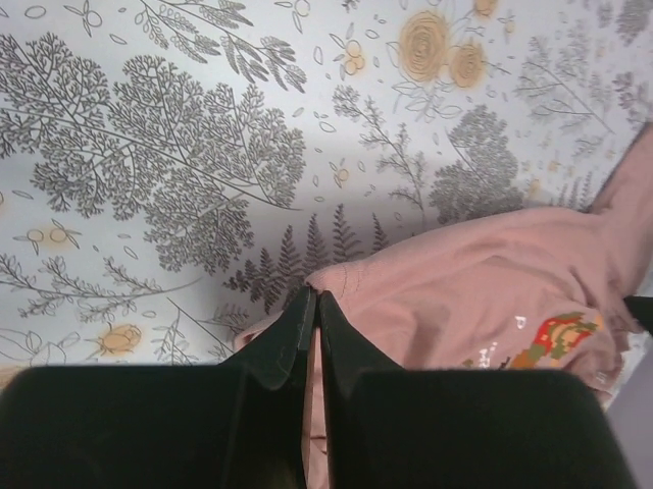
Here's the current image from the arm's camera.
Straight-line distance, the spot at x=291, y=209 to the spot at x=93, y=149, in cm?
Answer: 10.8
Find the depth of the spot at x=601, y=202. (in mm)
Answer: 413
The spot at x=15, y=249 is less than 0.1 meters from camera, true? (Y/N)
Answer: N
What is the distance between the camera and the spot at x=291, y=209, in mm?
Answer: 242
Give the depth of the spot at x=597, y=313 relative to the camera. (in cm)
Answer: 46.8
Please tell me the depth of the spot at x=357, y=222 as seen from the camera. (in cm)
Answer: 27.0
